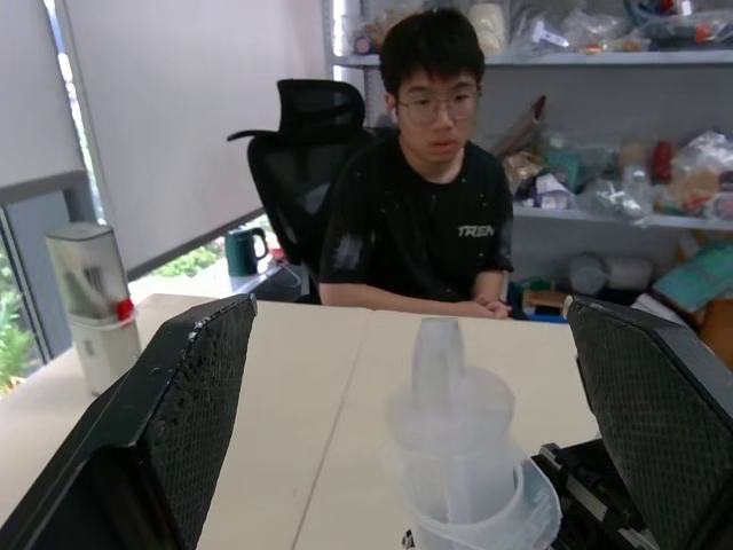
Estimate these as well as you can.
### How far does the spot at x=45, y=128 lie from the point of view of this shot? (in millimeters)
778 millimeters or so.

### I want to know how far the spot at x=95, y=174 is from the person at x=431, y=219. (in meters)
About 0.675 meters, straight-line.

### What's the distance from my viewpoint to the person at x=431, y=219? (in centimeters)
Around 93.4 centimeters.

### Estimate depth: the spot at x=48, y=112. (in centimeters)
The depth is 78.2 centimeters.

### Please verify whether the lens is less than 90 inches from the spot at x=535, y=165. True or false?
True.

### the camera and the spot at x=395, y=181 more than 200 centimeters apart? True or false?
False.

